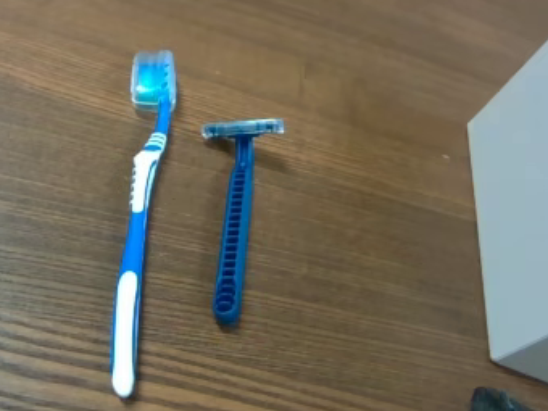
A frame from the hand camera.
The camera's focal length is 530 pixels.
> Estimate the camera's range to the surface at (128, 236).
(1) 34.2 centimetres (2) 52.3 centimetres (3) 14.6 centimetres (4) 22.3 centimetres
4
> I need the depth offset of the surface at (303, 91) relative to the surface at (0, 13), please.
(1) 5.8 centimetres (2) 1.7 centimetres (3) 2.6 centimetres (4) 3.9 centimetres
1
> Identify the one closer to the camera: the surface at (31, 245) or the surface at (424, 237).
(1) the surface at (31, 245) (2) the surface at (424, 237)
1
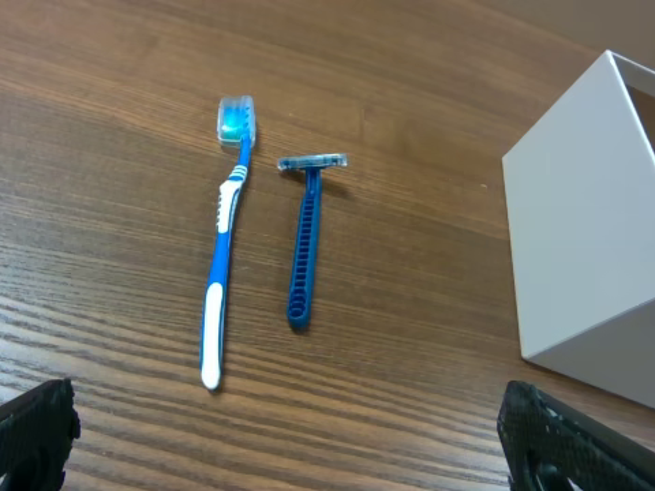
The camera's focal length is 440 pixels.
> Estimate the camera's range to the surface at (642, 149).
(1) 11.9 centimetres (2) 23.6 centimetres
2
> I need the depth offset of the surface at (453, 278) relative to the surface at (86, 386), please.
(1) 5.5 centimetres (2) 11.0 centimetres
2
> Identify the one closer to the camera: the surface at (482, 273) or the surface at (504, 21).
(1) the surface at (482, 273) (2) the surface at (504, 21)
1
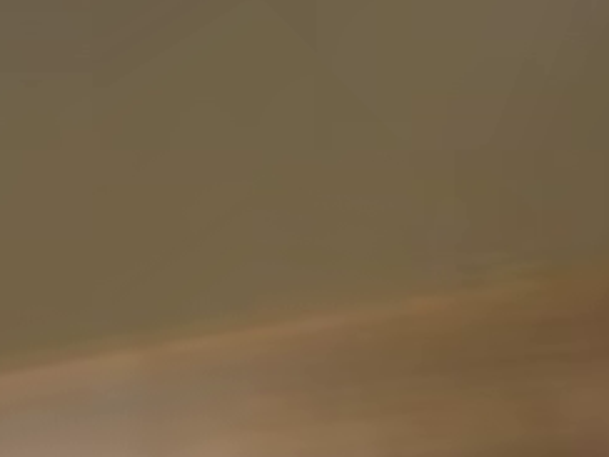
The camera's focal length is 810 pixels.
> Estimate the camera's range to the surface at (126, 405).
(1) 32.6 centimetres (2) 69.7 centimetres
2
